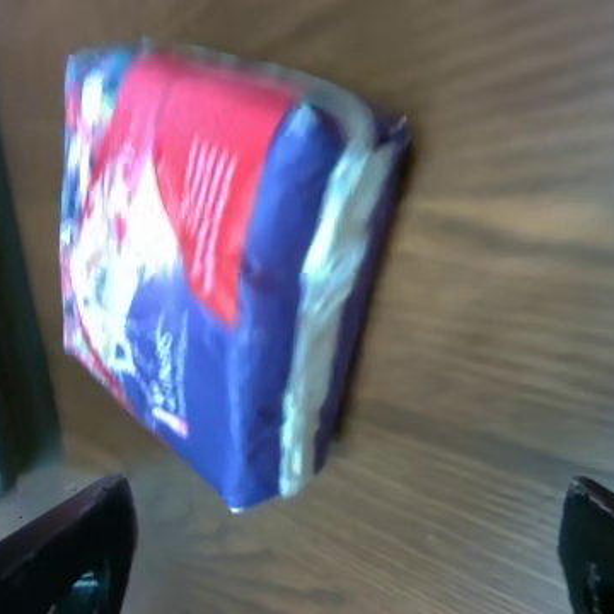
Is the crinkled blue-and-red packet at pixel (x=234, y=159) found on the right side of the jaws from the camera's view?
No
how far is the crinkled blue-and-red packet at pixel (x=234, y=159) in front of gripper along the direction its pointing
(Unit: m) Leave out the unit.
0.074
